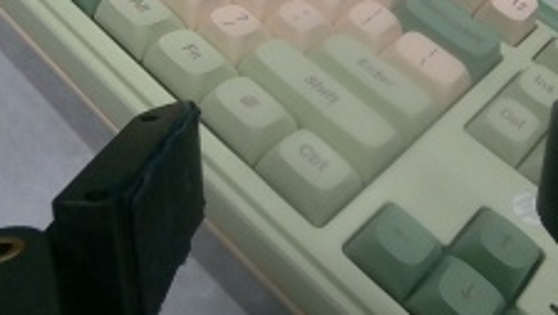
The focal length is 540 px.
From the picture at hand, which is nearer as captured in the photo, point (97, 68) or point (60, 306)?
point (60, 306)

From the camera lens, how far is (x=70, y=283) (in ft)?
0.229

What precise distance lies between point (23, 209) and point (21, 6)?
6.5cm

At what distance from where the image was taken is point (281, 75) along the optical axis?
0.151 metres

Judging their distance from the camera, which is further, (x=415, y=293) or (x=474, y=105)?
(x=474, y=105)

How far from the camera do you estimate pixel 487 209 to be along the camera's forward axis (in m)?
0.141

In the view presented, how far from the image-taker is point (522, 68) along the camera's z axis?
175mm

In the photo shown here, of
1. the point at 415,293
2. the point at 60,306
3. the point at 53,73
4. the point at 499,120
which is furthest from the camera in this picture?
the point at 53,73

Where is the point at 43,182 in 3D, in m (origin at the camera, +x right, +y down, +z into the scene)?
(-0.063, 0.006, 0.153)

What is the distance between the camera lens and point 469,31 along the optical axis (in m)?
0.171

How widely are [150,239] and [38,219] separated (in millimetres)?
84

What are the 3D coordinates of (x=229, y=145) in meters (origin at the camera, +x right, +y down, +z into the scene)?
(-0.013, -0.003, 0.145)

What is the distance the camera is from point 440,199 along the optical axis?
14.2 centimetres

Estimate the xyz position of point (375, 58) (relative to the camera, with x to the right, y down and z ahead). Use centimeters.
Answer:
(3.0, -3.0, 16.2)

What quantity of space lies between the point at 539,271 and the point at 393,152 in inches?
1.89

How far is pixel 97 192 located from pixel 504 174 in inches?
4.64

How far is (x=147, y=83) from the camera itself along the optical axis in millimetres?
152

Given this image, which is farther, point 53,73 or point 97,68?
point 53,73

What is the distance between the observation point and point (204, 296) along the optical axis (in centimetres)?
14.2

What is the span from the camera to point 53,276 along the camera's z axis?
65 mm

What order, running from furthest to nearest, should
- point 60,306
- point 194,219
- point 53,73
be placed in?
point 53,73 → point 194,219 → point 60,306

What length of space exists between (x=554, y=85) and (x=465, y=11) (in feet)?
0.144

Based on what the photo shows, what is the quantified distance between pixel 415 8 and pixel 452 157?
56mm
